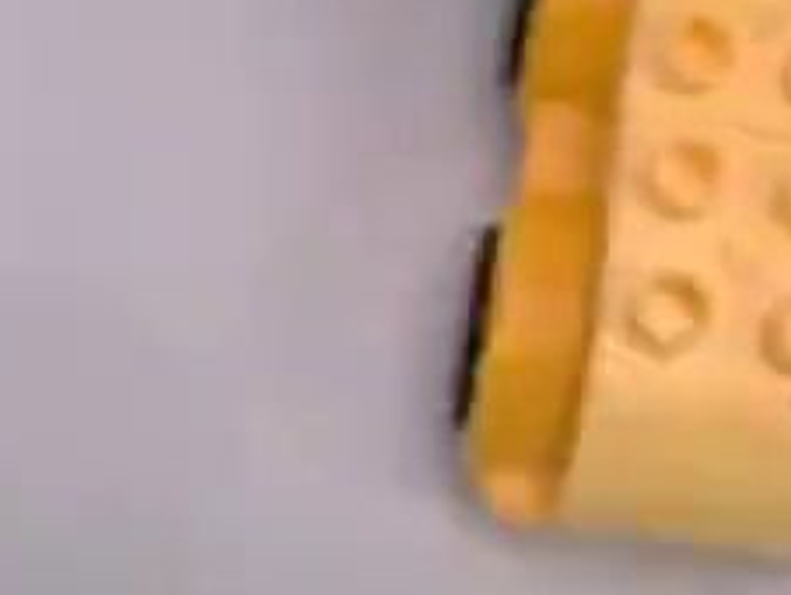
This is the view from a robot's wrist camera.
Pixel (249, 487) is 0.000 m above the table.
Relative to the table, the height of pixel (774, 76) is 0.040 m.
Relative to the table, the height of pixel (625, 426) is 0.036 m.
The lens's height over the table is 0.183 m.
